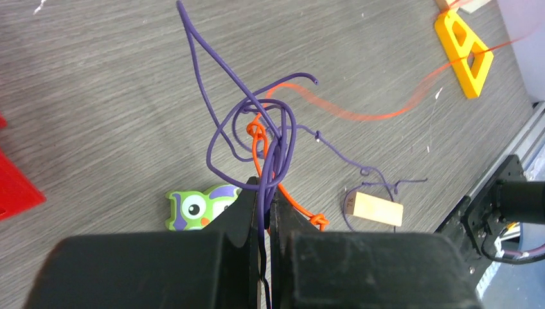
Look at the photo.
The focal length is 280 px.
Ignore everything else; how wide is the small wooden block at <369, 207> in centimeters?

It measures about 2.5 centimetres.

distance from camera to the small wooden block at <369, 207> in centimeters?

The camera is 29.2 centimetres from the small wooden block at <369, 207>.

I want to know how far the yellow triangular block at <462, 43> is from the camera. Report lengths in centimeters.

About 41.2 centimetres.

If I'm looking through this camera, how far away is the green owl toy in centimeters?

Approximately 20.4 centimetres.

